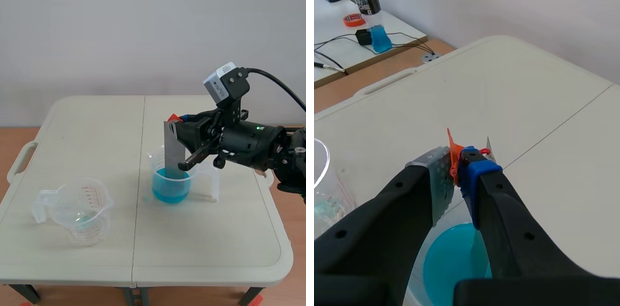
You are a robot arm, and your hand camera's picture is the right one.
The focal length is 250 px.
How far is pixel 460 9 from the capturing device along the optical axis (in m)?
0.791

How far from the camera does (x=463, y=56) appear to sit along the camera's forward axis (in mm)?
473

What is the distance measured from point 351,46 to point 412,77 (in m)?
0.685

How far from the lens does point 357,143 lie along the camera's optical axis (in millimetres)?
353

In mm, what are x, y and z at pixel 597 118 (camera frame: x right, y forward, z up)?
(188, 348, 50)

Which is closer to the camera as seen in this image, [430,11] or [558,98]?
[558,98]

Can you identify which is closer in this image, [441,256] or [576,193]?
[441,256]

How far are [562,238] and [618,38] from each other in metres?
0.438

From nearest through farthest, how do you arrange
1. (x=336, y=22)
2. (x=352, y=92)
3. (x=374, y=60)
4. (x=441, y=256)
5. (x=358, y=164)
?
(x=441, y=256), (x=358, y=164), (x=352, y=92), (x=374, y=60), (x=336, y=22)

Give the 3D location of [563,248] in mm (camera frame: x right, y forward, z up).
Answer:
(96, 242, -95)

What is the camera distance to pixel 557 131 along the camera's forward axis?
0.338 metres

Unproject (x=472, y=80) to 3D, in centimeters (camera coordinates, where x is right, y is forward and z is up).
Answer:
(0.9, 42.5, 12.3)

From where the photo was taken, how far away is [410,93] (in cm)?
41.2

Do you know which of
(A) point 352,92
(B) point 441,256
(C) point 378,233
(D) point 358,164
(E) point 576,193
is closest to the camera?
(C) point 378,233

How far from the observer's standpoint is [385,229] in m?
0.075

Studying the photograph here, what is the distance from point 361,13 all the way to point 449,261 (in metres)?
0.894

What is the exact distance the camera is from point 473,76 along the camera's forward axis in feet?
1.420

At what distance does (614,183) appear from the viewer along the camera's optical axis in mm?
281

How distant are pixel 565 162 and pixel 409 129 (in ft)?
0.716

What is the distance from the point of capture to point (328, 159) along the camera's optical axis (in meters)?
0.225

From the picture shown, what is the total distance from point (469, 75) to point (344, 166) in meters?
0.247

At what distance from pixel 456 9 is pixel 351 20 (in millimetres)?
549

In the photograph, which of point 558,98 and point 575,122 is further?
point 558,98
